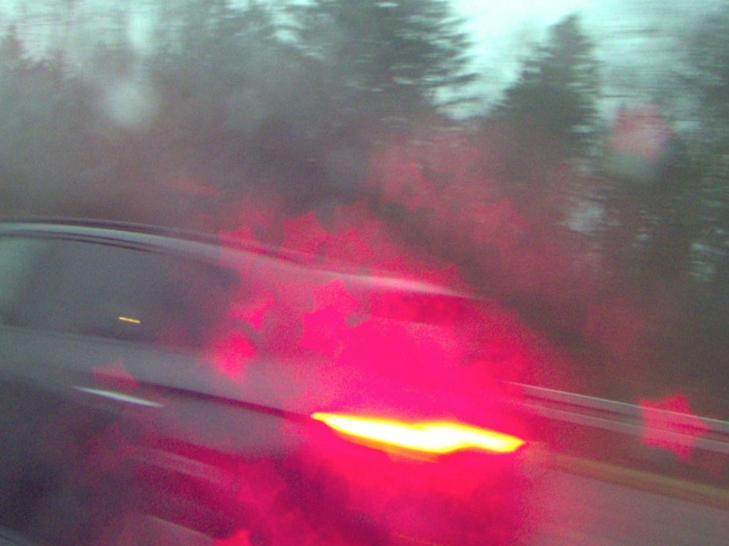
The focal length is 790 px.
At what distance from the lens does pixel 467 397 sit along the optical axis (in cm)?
244

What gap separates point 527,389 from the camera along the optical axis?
241 centimetres

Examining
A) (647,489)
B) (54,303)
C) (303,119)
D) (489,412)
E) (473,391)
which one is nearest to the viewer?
(473,391)

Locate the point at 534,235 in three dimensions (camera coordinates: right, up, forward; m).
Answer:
(3.18, 0.69, 15.86)

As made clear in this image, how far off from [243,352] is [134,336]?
51cm

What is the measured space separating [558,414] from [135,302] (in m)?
1.77

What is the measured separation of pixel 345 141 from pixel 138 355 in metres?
59.7

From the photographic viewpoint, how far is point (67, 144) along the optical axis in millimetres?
19720

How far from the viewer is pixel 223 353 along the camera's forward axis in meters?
3.09

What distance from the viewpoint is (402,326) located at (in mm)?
2589

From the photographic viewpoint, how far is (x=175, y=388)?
2828mm

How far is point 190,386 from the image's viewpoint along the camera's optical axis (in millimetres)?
2878

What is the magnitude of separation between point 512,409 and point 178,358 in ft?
3.84

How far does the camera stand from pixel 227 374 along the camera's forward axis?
2.61 meters

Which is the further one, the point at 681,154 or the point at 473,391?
the point at 681,154

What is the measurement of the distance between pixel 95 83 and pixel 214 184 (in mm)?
25074

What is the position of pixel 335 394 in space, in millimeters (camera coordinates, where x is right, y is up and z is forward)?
(-99, -381, 2594)

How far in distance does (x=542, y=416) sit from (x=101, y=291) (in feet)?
5.67

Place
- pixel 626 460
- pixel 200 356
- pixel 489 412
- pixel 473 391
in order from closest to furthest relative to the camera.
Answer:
pixel 473 391
pixel 489 412
pixel 200 356
pixel 626 460

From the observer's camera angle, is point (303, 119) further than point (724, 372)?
Yes

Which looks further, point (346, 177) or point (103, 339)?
point (346, 177)

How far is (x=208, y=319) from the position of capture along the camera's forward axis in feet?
9.56

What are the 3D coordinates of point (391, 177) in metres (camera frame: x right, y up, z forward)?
(1.09, 4.14, 36.42)
